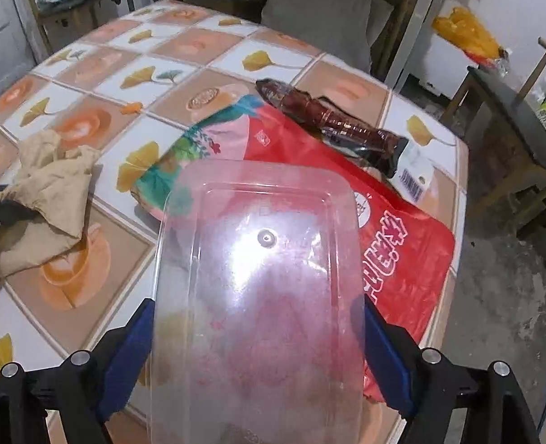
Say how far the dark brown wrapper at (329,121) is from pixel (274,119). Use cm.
About 5 cm
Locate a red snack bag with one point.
(401,229)
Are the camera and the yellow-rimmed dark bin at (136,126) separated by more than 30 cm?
Not found
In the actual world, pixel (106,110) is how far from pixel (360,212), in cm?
About 25 cm
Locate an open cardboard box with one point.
Open cardboard box not found
